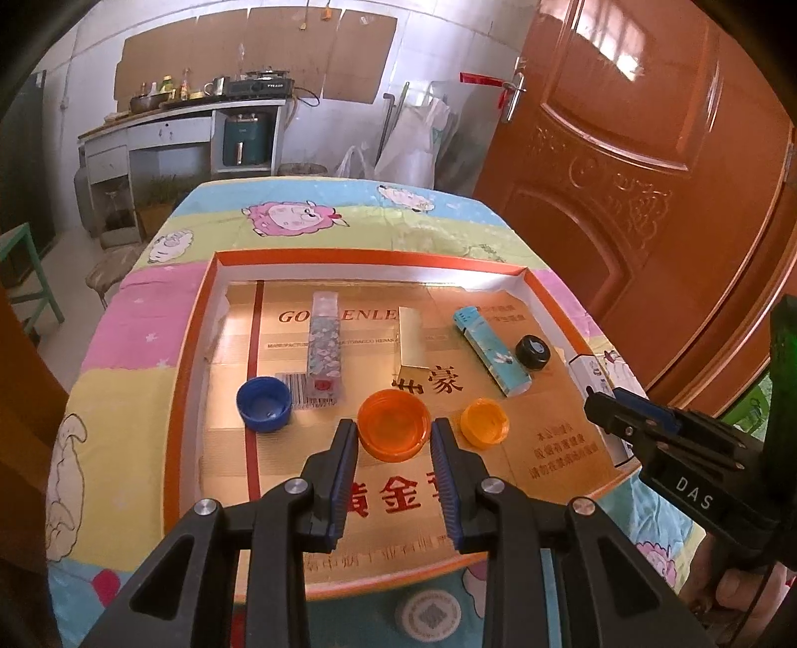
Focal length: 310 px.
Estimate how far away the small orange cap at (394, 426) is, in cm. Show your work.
Actual size ≈ 3.0 cm
Endpoints: (394, 389), (394, 462)
Apparent size = 462 - 389 = 73 px
Depth = focal length × actual size / apparent size = 310 × 3.0 / 73 = 12.7 cm
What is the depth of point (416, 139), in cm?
111.6
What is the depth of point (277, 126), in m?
1.058
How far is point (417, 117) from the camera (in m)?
1.111
